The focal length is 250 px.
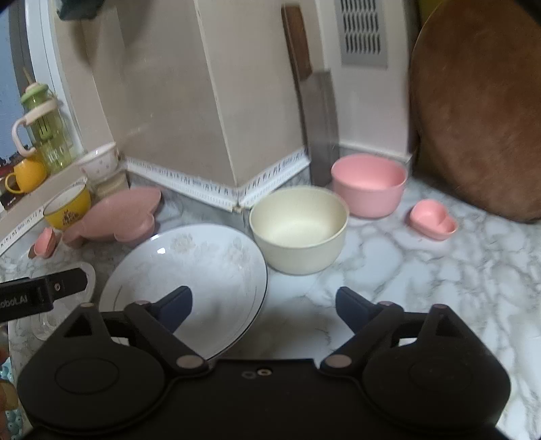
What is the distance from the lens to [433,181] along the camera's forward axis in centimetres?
38.6

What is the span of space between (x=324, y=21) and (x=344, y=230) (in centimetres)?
34.0

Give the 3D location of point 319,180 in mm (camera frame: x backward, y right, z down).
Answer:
(-401, 89, -80)

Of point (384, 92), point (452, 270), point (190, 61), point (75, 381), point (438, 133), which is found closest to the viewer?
point (75, 381)

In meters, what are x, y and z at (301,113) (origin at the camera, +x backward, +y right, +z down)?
(-0.347, 0.055, -0.174)

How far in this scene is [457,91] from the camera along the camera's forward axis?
22.6 centimetres

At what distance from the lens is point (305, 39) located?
0.869ft

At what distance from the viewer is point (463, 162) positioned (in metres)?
0.28

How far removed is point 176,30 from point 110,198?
39.0 centimetres

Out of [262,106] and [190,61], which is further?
[262,106]

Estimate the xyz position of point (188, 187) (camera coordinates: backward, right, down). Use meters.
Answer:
(-0.372, -0.118, -0.065)

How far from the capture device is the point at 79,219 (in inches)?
17.06

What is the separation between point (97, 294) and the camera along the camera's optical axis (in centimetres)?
29.4

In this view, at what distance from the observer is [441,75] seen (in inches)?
8.94

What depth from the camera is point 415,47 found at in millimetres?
225

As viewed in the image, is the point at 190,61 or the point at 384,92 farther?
the point at 384,92

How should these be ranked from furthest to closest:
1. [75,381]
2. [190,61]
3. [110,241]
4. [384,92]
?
[110,241]
[384,92]
[190,61]
[75,381]

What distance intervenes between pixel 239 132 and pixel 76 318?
0.26 metres

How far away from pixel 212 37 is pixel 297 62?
0.13 m

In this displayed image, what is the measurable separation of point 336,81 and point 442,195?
0.27 meters

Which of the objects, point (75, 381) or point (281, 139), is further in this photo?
point (281, 139)

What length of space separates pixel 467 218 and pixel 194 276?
410 mm

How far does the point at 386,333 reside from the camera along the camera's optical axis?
68mm
